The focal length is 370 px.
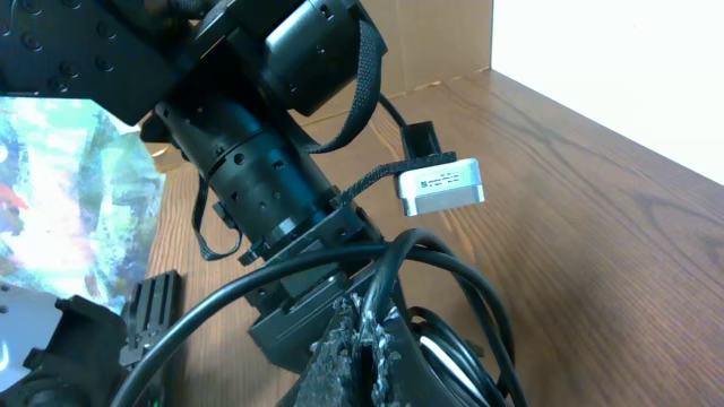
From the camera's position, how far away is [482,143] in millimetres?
664

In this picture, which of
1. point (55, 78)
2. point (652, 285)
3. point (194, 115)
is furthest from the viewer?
point (652, 285)

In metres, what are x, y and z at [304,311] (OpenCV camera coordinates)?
(-0.023, 0.047, 0.155)

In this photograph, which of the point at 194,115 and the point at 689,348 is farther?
the point at 689,348

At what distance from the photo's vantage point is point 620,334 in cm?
36.4

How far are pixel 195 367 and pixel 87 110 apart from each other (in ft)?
1.925

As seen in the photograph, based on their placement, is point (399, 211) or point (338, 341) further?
point (399, 211)

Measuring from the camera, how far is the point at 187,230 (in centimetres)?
63.8

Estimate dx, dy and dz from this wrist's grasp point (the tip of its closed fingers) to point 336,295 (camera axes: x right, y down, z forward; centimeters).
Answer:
(-0.9, 0.5, 6.2)

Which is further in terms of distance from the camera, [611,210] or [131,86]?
[611,210]

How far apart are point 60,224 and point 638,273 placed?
1.087 m

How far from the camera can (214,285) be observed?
52.4cm

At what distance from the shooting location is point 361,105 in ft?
0.570

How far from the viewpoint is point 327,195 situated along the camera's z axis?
197 mm

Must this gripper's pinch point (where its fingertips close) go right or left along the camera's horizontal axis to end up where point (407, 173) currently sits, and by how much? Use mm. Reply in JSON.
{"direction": "right", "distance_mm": 26}

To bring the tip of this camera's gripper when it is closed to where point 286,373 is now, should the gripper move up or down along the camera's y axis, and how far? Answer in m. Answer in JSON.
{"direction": "down", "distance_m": 0.156}

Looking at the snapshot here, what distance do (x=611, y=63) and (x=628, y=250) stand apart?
0.327m

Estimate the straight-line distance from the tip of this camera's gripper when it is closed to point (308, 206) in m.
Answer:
0.100

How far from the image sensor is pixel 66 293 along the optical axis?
3.109ft

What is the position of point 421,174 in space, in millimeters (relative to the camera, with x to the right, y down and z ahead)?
(33, -14, 192)

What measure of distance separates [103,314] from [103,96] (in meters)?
0.249

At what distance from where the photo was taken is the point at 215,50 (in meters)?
0.179

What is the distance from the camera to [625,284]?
1.326 feet

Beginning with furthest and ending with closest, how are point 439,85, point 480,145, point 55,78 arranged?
1. point 439,85
2. point 480,145
3. point 55,78

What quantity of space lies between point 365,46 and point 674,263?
1.476 ft

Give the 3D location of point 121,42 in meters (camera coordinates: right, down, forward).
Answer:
(-0.092, -0.062, 0.142)

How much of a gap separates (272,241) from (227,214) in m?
0.034
